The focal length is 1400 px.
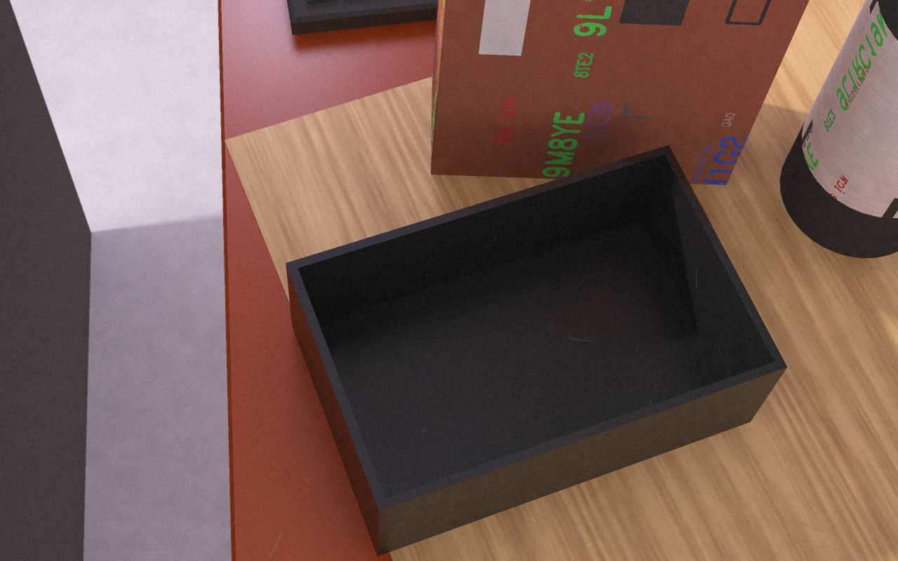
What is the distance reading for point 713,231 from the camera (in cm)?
61.9

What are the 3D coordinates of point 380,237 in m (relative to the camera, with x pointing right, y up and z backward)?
(-0.030, 0.019, -0.608)

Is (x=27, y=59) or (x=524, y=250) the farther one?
(x=27, y=59)

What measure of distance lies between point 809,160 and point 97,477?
1072 millimetres

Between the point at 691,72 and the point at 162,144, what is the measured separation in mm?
1214

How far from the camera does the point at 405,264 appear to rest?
0.635 metres

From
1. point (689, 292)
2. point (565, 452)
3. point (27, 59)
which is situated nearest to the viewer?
point (565, 452)

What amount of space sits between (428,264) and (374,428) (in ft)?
0.259

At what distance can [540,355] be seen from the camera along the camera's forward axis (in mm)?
653

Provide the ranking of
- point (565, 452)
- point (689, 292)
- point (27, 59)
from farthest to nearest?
point (27, 59), point (689, 292), point (565, 452)

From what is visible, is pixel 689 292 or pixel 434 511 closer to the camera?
pixel 434 511

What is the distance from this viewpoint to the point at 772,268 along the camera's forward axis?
2.248 ft

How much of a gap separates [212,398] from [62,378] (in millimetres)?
201

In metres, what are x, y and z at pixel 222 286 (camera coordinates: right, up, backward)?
(-0.269, -0.007, -1.653)

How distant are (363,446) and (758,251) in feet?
0.787

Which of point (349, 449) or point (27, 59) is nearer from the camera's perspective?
point (349, 449)

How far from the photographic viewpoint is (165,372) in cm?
159.9

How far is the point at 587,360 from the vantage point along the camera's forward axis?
65.3cm

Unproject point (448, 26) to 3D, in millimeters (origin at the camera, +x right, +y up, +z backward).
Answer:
(0, 108, -592)

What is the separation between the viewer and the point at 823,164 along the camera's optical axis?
652mm

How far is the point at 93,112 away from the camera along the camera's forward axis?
1.755 meters

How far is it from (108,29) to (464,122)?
1.268 m

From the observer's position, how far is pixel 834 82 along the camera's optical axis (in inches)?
24.62
